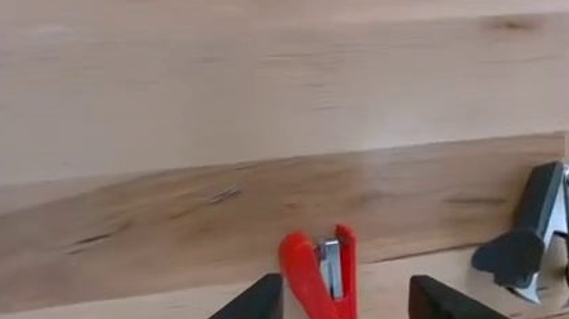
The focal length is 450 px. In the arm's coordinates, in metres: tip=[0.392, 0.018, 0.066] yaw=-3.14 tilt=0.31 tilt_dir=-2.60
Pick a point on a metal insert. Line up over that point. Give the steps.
Metal insert: pixel (331, 260)
Spot straight below the gripper: (297, 250)
Error right in the image ≈ 0.013 m
Error up in the image ≈ -0.005 m
Image right, in the arm's axes = (cos(yaw), sin(yaw)) = (cos(-3.14), sin(-3.14)) = (-1.000, -0.002)
Image up, in the arm's axes = (-sin(yaw), cos(yaw)) = (0.002, -1.000)
Move = error right × image right + error up × image up = 0.013 × (-1.000, -0.002) + (-0.005) × (0.002, -1.000) = (-0.013, 0.005) m
New position = tip + move = (0.392, 0.018) + (-0.013, 0.005) = (0.379, 0.023) m
Length of the move = √((-0.013)² + 0.005²) = 0.014 m
Lined up to begin with (within 0.02 m)? 0.014 < 0.02, so yes
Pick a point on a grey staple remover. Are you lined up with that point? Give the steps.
Grey staple remover: pixel (536, 211)
Spot straight below the gripper: (297, 250)
Error right in the image ≈ 0.089 m
Error up in the image ≈ 0.012 m
Image right, in the arm's axes = (cos(yaw), sin(yaw)) = (cos(-3.14), sin(-3.14)) = (-1.000, -0.002)
Image up, in the arm's axes = (-sin(yaw), cos(yaw)) = (0.002, -1.000)
Move = error right × image right + error up × image up = 0.089 × (-1.000, -0.002) + 0.012 × (0.002, -1.000) = (-0.089, -0.012) m
New position = tip + move = (0.392, 0.018) + (-0.089, -0.012) = (0.303, 0.006) m
Length of the move = √((-0.089)² + (-0.012)²) = 0.090 m
Lined up (within 0.02 m)? 0.090 ≥ 0.02, so no
